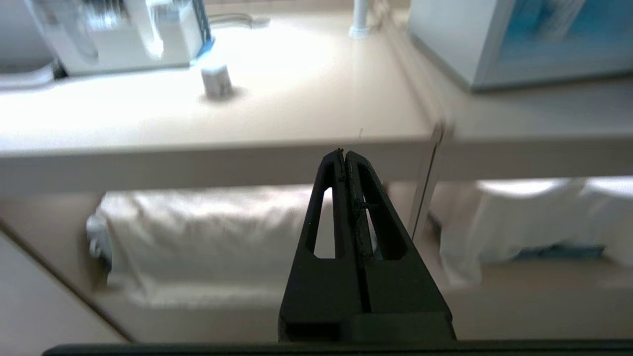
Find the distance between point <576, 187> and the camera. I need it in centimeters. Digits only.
73.8
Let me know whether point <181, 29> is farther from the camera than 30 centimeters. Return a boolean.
True
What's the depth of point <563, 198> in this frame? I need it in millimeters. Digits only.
745
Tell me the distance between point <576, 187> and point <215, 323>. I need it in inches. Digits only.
39.6
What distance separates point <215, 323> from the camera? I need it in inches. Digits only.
36.7
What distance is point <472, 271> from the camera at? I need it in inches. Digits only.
32.7
